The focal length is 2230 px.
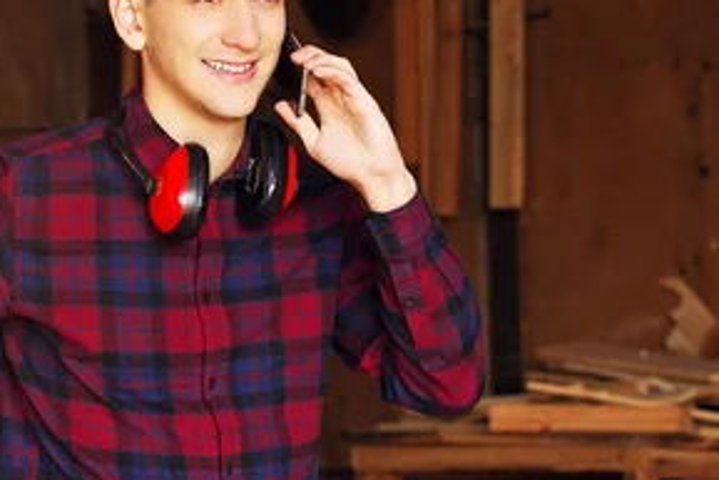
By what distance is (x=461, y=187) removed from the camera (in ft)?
27.8

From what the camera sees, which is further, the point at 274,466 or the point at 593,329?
the point at 593,329

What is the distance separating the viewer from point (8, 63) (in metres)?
9.30

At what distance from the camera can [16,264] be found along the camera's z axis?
332 centimetres

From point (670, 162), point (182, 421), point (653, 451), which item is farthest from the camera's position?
point (670, 162)

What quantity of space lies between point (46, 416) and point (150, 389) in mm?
160

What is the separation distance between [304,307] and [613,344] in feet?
15.9

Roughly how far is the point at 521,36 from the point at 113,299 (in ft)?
16.8

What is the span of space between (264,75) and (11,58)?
6.07m

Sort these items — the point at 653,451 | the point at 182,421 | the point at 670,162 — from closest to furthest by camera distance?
the point at 182,421
the point at 653,451
the point at 670,162

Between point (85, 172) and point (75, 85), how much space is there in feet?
19.2

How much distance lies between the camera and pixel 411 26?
8.48m

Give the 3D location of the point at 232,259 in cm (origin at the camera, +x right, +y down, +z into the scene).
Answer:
(-20, 3, 343)

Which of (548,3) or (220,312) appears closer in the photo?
(220,312)

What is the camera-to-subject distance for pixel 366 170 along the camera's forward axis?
330 cm

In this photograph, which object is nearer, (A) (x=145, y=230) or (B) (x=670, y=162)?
(A) (x=145, y=230)

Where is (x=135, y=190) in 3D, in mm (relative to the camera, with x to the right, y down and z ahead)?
(-341, -76, 3395)

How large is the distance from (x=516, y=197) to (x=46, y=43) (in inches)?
87.0

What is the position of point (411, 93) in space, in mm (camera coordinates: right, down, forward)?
(196, -553, 8445)

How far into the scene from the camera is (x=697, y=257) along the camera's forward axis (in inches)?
319

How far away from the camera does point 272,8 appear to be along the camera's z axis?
338 centimetres

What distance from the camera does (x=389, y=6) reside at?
863 cm

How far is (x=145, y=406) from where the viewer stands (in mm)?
3295
